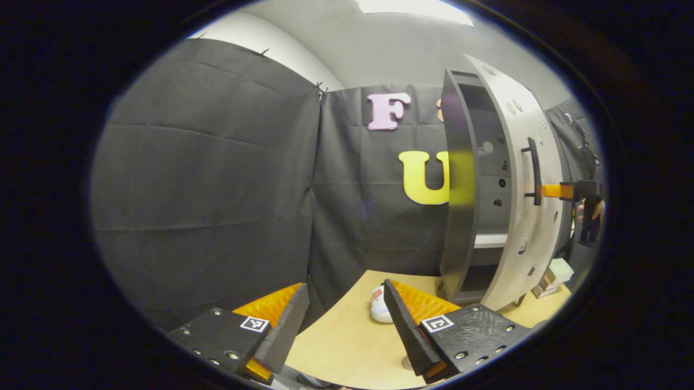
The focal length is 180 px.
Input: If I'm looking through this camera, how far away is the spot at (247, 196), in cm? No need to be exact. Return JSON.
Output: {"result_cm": 64}
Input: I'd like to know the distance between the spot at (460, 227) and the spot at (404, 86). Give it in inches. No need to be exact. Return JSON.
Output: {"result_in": 43}
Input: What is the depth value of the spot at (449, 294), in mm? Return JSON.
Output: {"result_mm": 399}
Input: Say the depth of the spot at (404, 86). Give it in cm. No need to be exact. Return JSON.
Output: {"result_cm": 93}
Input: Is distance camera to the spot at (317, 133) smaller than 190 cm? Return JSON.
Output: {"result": true}
